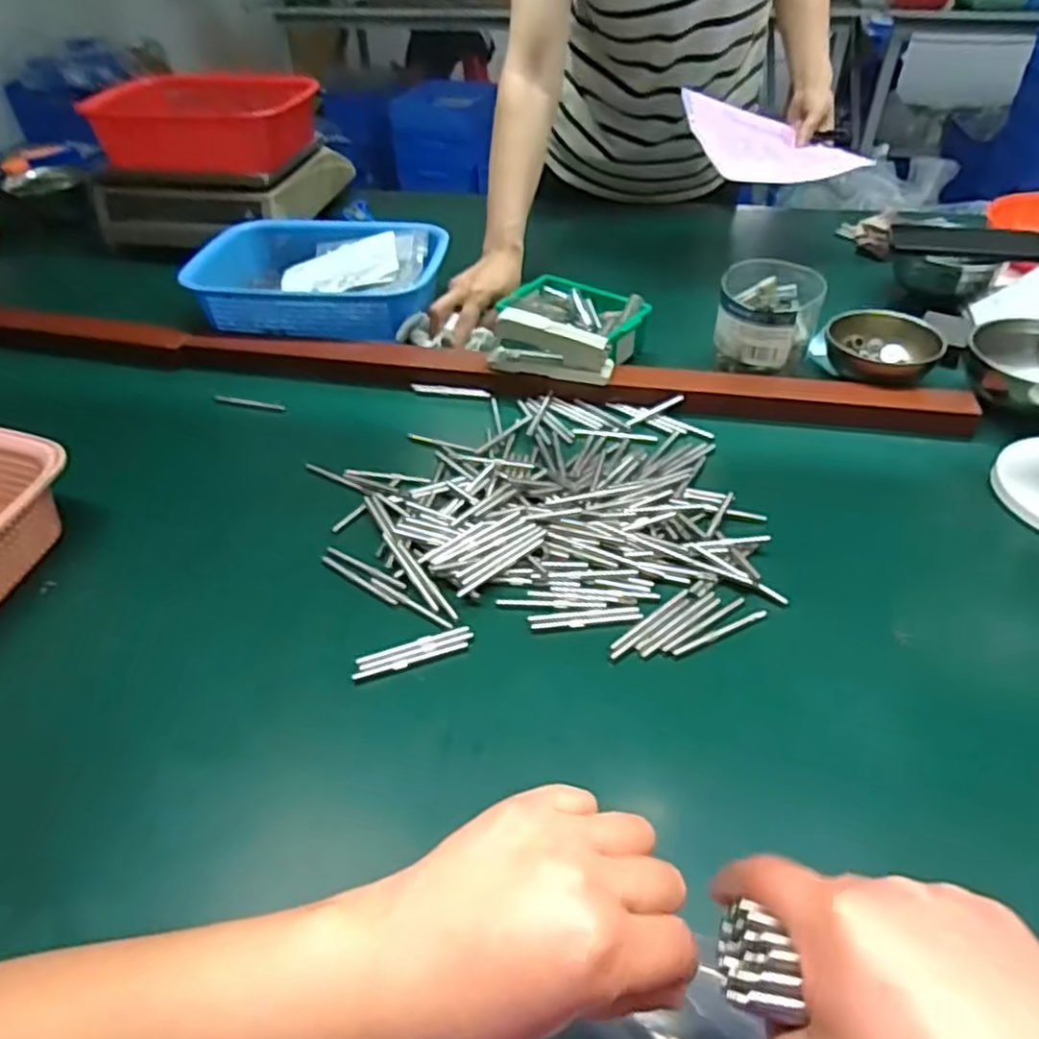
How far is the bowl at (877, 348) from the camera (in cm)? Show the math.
Edges: (823, 332), (947, 348)
Physical span: about 12.7 cm
Span in the image = sqrt((947 - 823)^2 + (348 - 332)^2) = 125 px
Focal length: about 730 px
Distance = focal length * physical span / span in the image = 730 * 12.7 / 125 = 74.2 cm
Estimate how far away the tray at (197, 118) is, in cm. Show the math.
Edges: (77, 109), (316, 109)
Physical span: about 32.0 cm
Span in the image = 316 - 77 = 239 px
Distance = focal length * physical span / span in the image = 730 * 32.0 / 239 = 97.7 cm
